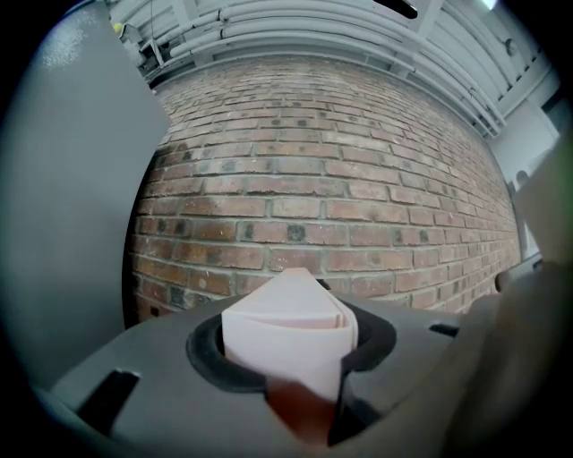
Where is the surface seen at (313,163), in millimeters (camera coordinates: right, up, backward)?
(65, 165, -328)

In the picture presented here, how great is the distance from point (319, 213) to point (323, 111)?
0.390 metres

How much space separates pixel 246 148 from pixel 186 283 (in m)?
0.381

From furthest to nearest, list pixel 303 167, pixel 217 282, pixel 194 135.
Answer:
pixel 194 135 > pixel 303 167 > pixel 217 282

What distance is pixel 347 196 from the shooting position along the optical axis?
30.7cm

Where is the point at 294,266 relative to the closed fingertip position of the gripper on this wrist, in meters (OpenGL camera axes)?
(0.003, -0.028, -0.161)

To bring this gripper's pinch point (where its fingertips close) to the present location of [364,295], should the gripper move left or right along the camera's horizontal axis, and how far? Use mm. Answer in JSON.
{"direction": "right", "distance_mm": 160}

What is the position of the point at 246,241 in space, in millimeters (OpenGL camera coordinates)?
(-90, -31, -283)

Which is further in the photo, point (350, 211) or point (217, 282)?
point (350, 211)

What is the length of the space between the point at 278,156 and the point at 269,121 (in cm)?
16.1

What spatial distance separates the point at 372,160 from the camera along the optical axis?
33.4 cm

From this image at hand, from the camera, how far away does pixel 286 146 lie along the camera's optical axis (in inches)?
13.42

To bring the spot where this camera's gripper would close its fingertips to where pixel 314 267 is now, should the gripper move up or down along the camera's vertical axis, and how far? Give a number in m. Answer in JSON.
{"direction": "down", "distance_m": 0.030}

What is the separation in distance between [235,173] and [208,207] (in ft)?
0.364

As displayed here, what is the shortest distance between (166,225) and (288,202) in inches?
13.14

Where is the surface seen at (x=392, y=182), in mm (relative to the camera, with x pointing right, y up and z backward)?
(296, 128, -319)

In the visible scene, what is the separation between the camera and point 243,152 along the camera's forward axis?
338mm

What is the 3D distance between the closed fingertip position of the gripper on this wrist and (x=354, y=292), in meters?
0.217

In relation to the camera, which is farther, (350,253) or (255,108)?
(255,108)

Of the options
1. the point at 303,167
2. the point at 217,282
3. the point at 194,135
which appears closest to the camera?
the point at 217,282

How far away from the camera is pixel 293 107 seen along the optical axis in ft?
1.264

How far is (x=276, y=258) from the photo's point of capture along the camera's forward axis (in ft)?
0.905

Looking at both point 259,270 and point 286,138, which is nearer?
point 259,270

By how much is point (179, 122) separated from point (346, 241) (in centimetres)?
76.5

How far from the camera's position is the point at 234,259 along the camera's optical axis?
274 mm

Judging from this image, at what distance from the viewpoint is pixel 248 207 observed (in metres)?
0.300

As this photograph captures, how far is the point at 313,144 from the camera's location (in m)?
0.343
